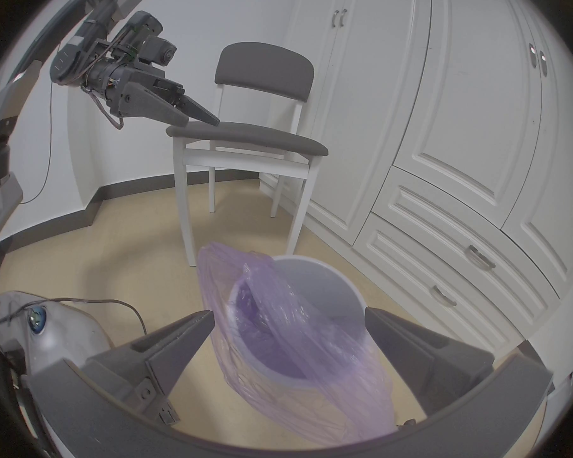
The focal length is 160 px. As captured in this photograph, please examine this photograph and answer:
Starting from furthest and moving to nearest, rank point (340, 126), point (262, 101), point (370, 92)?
1. point (262, 101)
2. point (340, 126)
3. point (370, 92)

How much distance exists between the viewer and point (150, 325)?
318mm

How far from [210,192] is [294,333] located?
74.3cm

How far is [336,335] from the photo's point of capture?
0.19m

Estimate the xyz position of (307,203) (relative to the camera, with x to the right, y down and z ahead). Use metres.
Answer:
(0.059, -0.073, 0.459)

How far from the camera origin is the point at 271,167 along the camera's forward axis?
1.256 ft

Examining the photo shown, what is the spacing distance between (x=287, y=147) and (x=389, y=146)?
1.229 ft

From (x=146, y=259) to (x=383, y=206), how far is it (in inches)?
34.86

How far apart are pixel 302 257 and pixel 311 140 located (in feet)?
0.96

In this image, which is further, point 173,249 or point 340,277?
point 173,249

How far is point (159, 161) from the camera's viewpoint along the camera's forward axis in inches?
32.11

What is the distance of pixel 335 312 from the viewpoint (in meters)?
0.31

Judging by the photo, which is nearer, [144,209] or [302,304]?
[302,304]

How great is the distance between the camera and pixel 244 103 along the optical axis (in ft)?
2.90

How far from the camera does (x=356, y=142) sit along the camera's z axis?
1.801 feet

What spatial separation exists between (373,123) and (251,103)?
2.677 feet

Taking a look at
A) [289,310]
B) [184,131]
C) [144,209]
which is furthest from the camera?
[144,209]

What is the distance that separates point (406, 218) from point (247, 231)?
64.6 cm

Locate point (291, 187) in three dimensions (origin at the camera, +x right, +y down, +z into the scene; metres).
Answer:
(0.029, -0.229, 0.891)

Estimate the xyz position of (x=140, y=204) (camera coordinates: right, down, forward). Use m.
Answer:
(-0.830, -0.141, 0.737)

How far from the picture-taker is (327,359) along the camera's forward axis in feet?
0.53

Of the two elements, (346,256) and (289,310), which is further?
(346,256)

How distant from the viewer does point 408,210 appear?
1.513 feet
